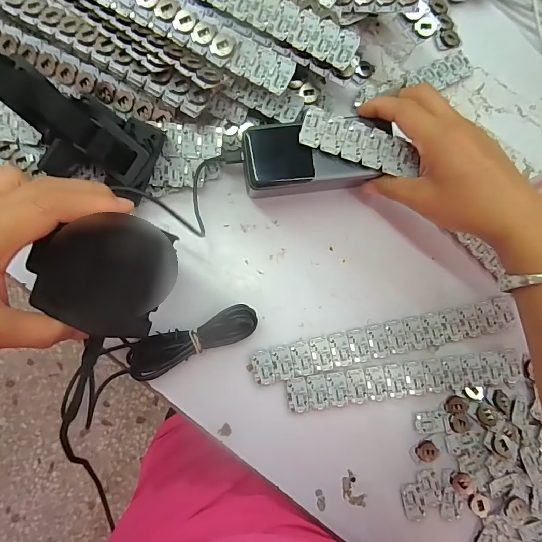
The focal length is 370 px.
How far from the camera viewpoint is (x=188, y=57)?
0.30 metres

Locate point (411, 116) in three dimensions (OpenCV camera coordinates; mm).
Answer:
(104, -115, 274)

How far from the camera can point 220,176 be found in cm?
35.4

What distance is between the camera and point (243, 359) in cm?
33.4

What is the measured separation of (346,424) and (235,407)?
101mm

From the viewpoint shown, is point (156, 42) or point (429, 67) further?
point (429, 67)

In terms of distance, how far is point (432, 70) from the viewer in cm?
38.2

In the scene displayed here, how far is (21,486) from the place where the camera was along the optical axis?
1.00 m

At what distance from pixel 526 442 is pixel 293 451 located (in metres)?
0.21

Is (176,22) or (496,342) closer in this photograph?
(176,22)

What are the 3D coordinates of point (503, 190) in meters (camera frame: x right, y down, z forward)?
(0.157, -0.054, 0.248)

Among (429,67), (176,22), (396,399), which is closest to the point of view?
(176,22)

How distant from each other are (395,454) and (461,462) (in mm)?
61

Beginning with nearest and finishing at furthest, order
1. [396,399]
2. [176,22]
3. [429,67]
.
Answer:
[176,22] → [396,399] → [429,67]

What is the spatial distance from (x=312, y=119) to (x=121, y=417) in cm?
101.2

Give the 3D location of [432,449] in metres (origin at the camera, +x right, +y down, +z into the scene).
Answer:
(0.146, 0.161, 0.331)

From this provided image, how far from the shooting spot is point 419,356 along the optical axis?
0.34 m

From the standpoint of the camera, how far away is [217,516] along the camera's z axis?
1.041 feet

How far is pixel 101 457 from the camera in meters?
1.02

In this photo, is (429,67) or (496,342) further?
(429,67)

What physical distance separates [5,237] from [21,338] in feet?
0.21

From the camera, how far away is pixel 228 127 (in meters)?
0.35

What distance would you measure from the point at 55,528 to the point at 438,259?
3.910 feet
